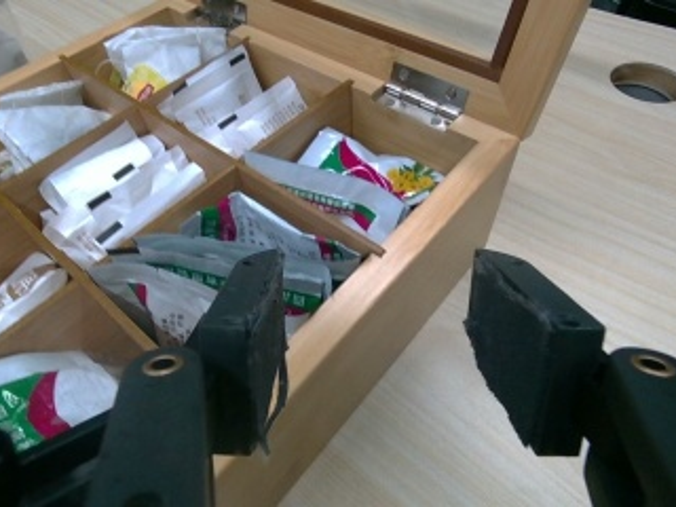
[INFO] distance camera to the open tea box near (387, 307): 16 centimeters
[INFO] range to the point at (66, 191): 19 centimeters
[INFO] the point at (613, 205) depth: 26 centimeters
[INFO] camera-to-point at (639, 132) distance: 29 centimeters
